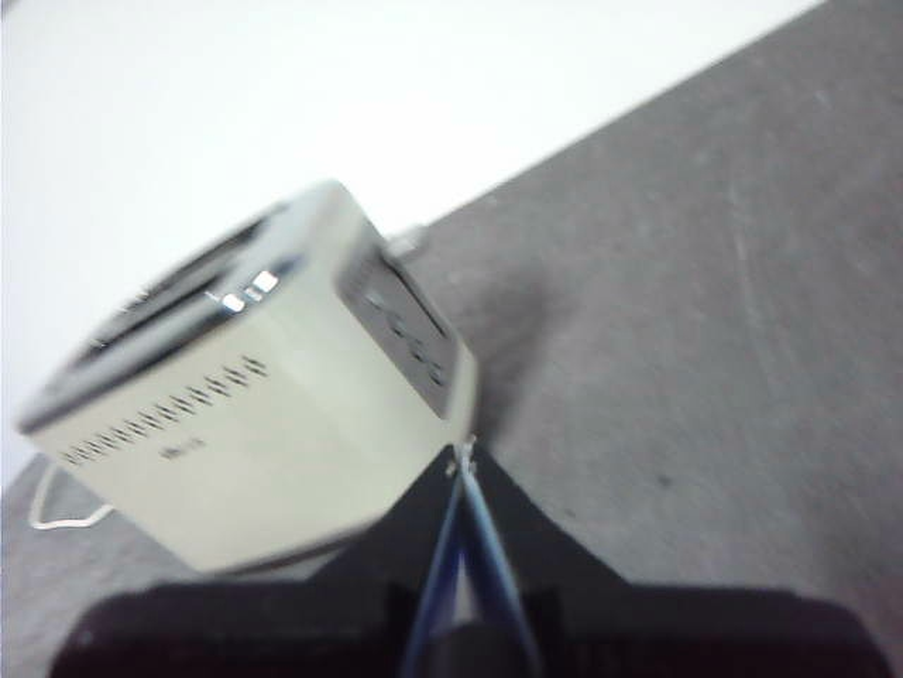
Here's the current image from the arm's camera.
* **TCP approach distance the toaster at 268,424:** 20.2 cm
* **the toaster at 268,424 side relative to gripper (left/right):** left
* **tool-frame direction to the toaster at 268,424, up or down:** down
